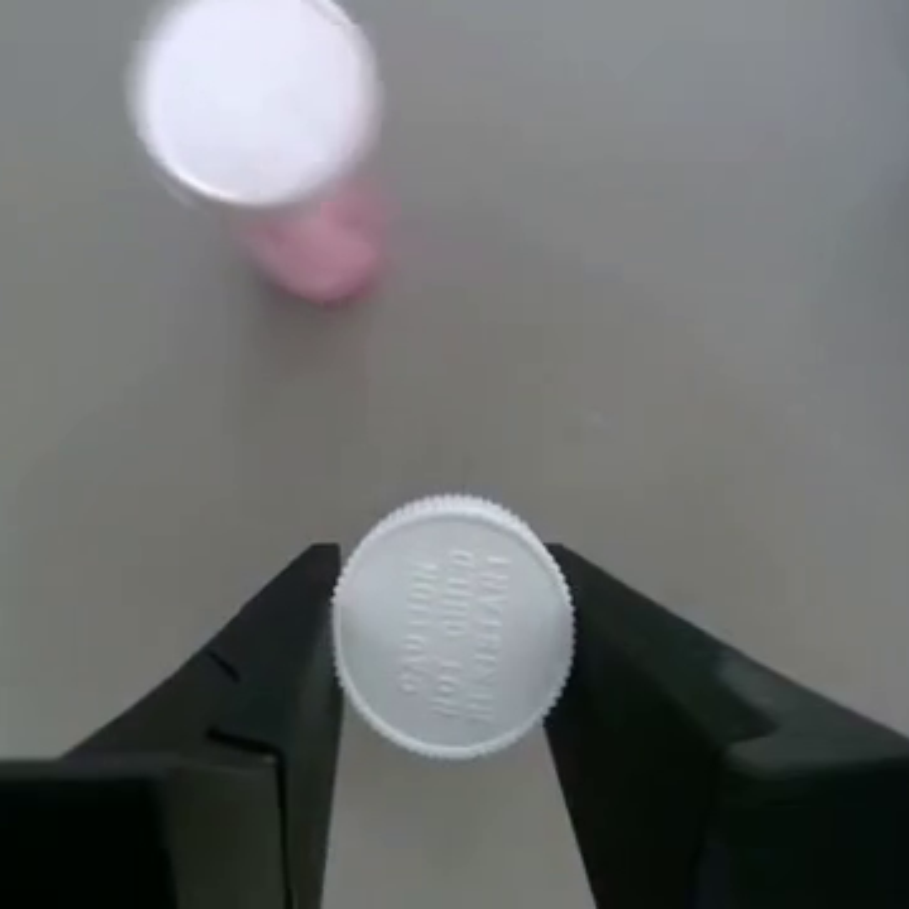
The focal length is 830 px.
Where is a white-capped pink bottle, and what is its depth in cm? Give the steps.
Pixel: (453, 627)
Edge pixels: (453, 496), (453, 758)
Span in pixels = 758 - 496 = 262 px
Physical span ~ 2.7 cm
Distance from the camera = focal length * physical span / span in pixels = 830 * 2.7 / 262 = 8.6 cm
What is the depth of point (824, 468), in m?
0.148
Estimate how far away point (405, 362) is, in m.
0.151
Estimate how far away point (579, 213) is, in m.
0.151
